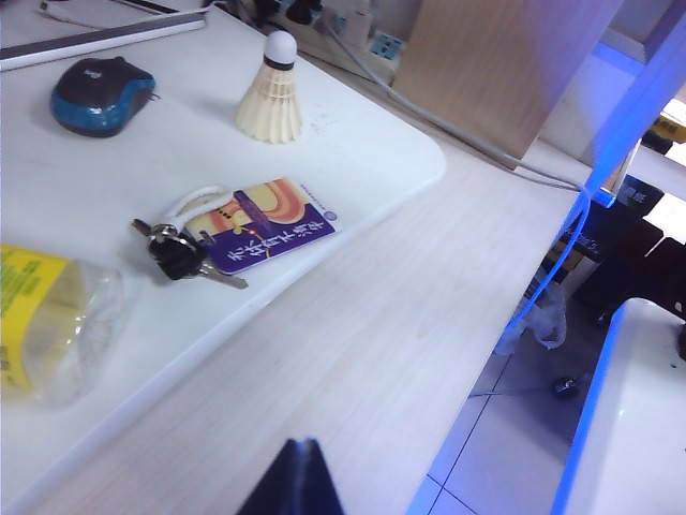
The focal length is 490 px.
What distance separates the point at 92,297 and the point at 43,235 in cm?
10.9

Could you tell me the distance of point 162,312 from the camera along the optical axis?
290mm

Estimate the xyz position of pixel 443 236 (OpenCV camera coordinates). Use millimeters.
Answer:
(94, -23, 503)

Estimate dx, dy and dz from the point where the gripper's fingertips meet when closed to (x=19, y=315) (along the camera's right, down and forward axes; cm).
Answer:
(-13.2, -1.4, 11.2)

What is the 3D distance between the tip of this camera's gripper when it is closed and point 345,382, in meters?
0.269

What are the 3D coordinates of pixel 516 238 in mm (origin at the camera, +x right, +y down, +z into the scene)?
(181, -22, 538)

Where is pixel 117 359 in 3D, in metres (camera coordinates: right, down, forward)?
(-0.127, 0.055, 0.264)

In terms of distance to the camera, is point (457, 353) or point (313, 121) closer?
point (457, 353)

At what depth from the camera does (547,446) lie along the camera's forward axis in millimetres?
1240

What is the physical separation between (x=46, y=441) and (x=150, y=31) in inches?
16.09

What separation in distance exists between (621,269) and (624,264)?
23mm

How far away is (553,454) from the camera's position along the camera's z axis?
1231 millimetres

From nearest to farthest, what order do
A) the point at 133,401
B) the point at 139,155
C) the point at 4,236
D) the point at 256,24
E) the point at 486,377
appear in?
the point at 133,401
the point at 4,236
the point at 139,155
the point at 256,24
the point at 486,377

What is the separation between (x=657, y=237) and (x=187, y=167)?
1579 millimetres

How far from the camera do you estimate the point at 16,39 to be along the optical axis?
1.384 ft

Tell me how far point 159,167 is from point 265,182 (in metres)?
0.080

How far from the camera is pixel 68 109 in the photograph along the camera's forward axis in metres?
0.355

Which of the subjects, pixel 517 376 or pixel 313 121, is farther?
pixel 517 376

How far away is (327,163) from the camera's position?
1.431 ft

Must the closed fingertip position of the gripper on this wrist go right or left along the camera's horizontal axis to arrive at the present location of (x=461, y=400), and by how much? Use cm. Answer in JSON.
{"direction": "right", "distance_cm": 9.3}

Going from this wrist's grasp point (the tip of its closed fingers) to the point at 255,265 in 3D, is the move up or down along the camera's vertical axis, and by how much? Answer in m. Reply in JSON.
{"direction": "up", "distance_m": 0.033}

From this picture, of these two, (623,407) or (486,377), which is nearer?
(623,407)

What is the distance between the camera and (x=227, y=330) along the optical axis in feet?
0.995

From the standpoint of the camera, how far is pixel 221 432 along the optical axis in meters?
0.309

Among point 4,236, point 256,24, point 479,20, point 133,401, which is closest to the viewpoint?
point 133,401

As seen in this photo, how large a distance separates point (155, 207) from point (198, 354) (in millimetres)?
119

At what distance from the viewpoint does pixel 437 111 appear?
646 millimetres
